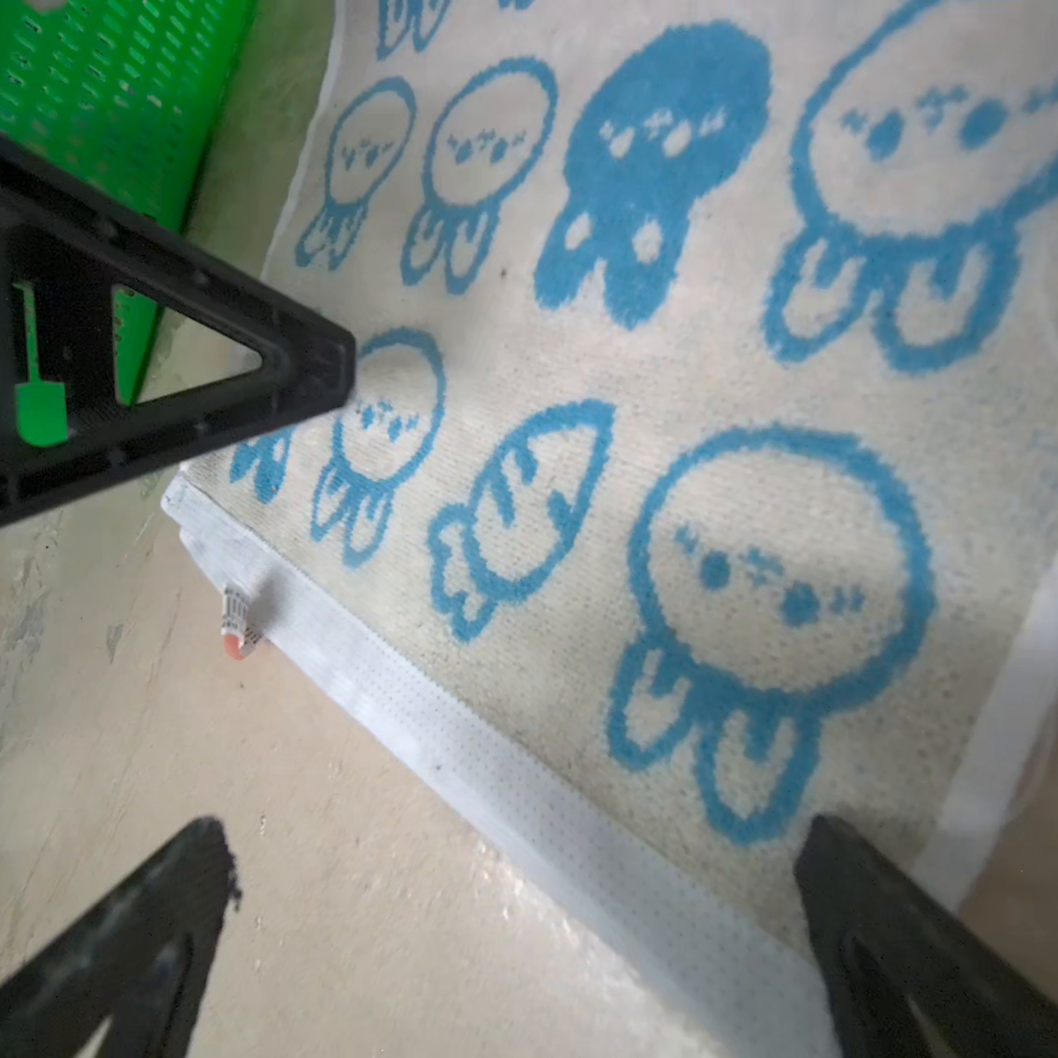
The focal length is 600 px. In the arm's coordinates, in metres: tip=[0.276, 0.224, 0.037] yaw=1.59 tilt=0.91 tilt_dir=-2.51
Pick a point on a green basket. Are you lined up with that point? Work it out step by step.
Green basket: at (100, 82)
Going straight down, the gripper lands at: (602, 823)
Error right in the image: about -0.216 m
Error up in the image: about 0.269 m
Image right, in the arm's axes = (cos(yaw), sin(yaw)) = (cos(1.59), sin(1.59)) = (-0.019, 1.000)
Image up, in the arm's axes = (-sin(yaw), cos(yaw)) = (-1.000, -0.019)
Move = error right * image right + error up * image up = -0.216 * (-0.019, 1.000) + 0.269 * (-1.000, -0.019) = (-0.265, -0.221) m
New position = tip + move = (0.276, 0.224) + (-0.265, -0.221) = (0.011, 0.003) m
Length of the move = sqrt((-0.265)^2 + (-0.221)^2) = 0.345 m
Lined up (within 0.02 m)? 0.345 >= 0.02, so no
